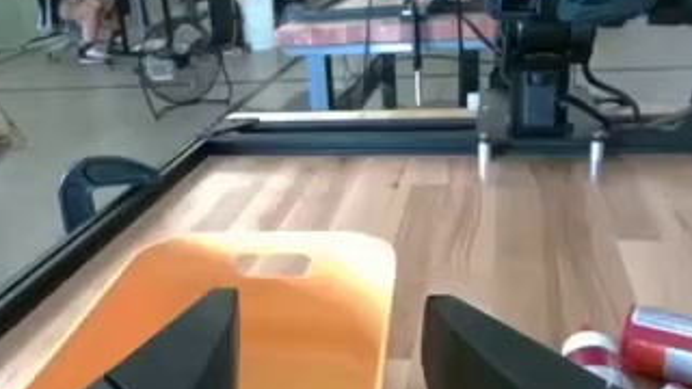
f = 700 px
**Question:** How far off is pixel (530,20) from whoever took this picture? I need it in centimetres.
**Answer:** 66.5 cm

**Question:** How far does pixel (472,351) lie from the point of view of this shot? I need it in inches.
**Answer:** 3.5 in

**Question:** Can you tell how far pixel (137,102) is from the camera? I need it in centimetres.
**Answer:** 435.0 cm

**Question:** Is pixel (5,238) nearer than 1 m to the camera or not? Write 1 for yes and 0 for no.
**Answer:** 0

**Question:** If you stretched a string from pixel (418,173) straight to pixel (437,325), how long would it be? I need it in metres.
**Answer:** 0.621 m

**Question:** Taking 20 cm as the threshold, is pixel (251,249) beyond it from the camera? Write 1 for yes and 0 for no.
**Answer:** 1

